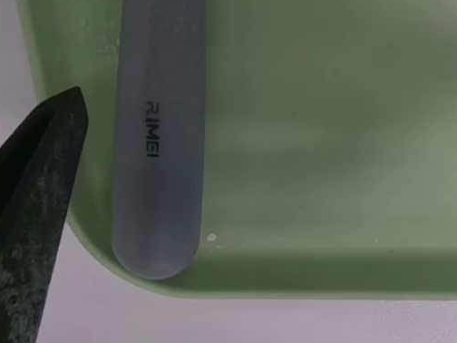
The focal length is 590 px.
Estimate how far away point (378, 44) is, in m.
0.14
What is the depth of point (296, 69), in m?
0.15
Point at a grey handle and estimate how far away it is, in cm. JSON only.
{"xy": [157, 209], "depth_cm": 14.4}
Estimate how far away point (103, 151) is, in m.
0.16
